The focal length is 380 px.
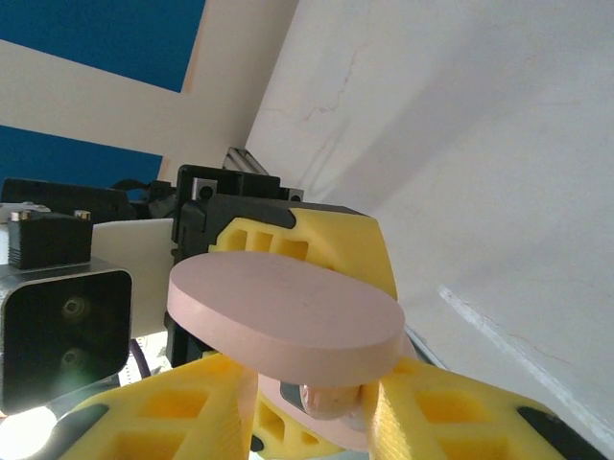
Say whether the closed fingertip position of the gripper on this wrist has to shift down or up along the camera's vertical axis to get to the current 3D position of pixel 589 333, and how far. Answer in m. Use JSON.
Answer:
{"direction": "down", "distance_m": 0.046}

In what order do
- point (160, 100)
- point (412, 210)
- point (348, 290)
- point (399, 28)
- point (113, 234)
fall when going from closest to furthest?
point (348, 290) < point (113, 234) < point (412, 210) < point (399, 28) < point (160, 100)

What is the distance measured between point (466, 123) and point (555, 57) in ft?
0.288

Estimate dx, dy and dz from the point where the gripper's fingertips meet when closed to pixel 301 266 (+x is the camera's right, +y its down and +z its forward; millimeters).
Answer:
(-2, -24, 8)

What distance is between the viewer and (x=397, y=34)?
0.456 meters

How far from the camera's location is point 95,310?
126 millimetres

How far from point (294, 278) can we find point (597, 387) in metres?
0.310

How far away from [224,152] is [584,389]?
0.682 metres

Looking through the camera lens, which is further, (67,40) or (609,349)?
(67,40)

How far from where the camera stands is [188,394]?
0.232 ft

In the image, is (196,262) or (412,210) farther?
(412,210)

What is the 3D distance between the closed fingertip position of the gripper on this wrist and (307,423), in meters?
0.028

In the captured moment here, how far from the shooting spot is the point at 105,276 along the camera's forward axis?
0.418 feet

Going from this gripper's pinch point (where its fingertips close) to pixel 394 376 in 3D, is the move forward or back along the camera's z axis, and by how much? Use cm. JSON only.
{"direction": "back", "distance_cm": 1.9}

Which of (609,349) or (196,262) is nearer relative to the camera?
(196,262)

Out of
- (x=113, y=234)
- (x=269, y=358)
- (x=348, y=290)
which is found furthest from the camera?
(x=113, y=234)

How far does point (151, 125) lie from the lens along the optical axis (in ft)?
2.208

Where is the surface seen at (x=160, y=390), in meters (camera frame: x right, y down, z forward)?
(-0.027, 0.030, 0.070)

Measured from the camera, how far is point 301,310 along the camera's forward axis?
0.253ft

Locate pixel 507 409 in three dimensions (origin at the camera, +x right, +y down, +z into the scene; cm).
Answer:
(3.4, 3.0, 6.2)

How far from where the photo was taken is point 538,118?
32.6 cm

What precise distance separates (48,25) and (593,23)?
64.8cm

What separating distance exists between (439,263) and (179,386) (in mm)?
359

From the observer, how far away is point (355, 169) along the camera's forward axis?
49.5 cm

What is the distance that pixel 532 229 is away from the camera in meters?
0.323

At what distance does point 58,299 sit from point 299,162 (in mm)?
497

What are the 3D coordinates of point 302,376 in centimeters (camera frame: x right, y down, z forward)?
(0.0, 2.5, 6.5)
